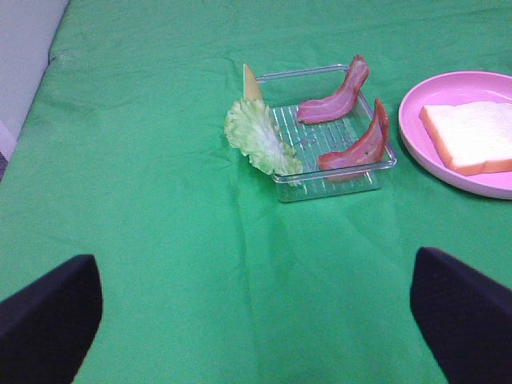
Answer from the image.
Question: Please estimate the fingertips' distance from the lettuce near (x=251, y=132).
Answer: 12.8 in

